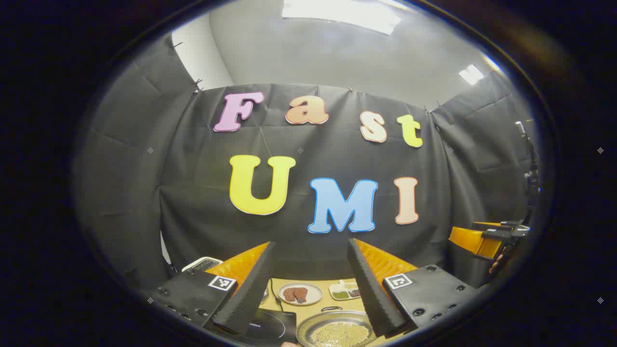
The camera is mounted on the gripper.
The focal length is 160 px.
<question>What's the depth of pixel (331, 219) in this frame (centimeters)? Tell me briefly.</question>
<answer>The depth of pixel (331, 219) is 76.2 cm.</answer>
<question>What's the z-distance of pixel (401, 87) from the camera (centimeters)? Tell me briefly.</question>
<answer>The photo places pixel (401, 87) at a depth of 164.9 cm.</answer>
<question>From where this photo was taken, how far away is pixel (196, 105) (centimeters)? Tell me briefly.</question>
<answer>Along the camera's viewing axis, pixel (196, 105) is 80.3 cm out.</answer>
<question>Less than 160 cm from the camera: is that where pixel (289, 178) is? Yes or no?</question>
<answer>Yes</answer>
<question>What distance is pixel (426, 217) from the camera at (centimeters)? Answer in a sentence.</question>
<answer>The estimated depth of pixel (426, 217) from the camera is 77.9 cm.</answer>
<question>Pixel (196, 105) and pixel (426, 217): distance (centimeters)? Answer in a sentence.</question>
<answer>The direct distance between pixel (196, 105) and pixel (426, 217) works out to 188.2 cm.</answer>
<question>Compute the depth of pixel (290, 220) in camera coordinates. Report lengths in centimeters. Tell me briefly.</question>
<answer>The depth at pixel (290, 220) is 74.0 cm.</answer>
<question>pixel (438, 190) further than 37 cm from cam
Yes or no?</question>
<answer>Yes</answer>
